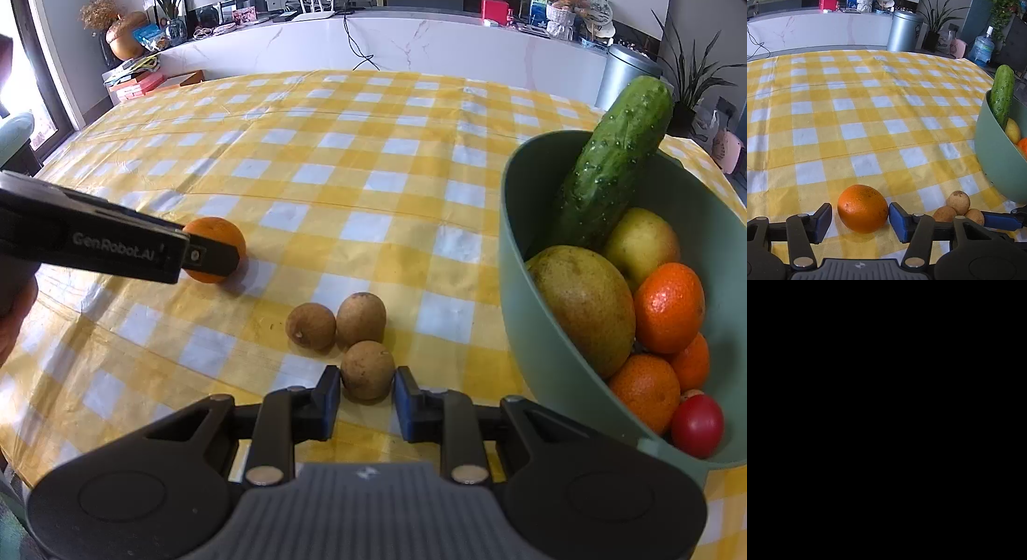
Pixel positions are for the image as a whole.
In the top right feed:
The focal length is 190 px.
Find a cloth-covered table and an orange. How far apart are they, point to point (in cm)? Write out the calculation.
Cloth-covered table: at (807, 106), depth ≈ 26.0 cm
Orange: at (862, 208), depth ≈ 13.9 cm
Difference in the image plane ≈ 13.8 cm
Depth difference = 26.0 - 13.9 = 12.1 cm
Total distance = √(difference in the image plane² + depth difference²) = √(13.8² + 12.1²) = 18.4 cm
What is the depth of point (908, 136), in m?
0.249
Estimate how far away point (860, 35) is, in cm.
137.3
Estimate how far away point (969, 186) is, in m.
0.213
